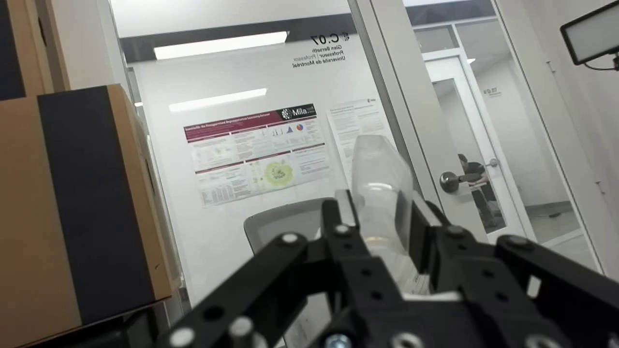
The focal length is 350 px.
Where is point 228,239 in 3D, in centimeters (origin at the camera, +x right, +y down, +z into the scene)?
(-43.7, 35.4, 192.3)

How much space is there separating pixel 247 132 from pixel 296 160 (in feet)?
1.042

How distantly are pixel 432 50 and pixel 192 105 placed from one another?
1.540 meters

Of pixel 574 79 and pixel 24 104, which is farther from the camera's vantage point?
pixel 574 79

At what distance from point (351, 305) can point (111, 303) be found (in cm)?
78.2

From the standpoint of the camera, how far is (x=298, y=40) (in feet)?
6.767

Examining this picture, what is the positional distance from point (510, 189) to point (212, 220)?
1843mm

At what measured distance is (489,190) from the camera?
7.452 feet

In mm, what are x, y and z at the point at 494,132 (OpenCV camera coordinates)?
(1216, -272, 2320)

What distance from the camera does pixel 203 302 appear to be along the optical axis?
0.093 metres

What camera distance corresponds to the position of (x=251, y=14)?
1.895 m

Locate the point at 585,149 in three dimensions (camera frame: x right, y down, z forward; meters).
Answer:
(1.438, -0.131, 1.843)

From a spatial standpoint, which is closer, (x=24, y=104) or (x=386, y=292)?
(x=386, y=292)

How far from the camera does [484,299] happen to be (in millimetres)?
87

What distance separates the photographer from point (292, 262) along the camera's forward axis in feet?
0.367

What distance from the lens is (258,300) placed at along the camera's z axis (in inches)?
3.77

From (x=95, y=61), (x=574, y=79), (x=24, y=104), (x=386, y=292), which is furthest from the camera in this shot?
(x=574, y=79)

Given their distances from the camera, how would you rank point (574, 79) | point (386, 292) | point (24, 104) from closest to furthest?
point (386, 292) < point (24, 104) < point (574, 79)

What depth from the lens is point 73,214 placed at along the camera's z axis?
70.9cm

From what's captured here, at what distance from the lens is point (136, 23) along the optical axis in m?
1.729

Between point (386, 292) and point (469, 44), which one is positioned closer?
point (386, 292)

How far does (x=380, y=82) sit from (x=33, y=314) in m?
1.420

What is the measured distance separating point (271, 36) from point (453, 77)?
1218mm
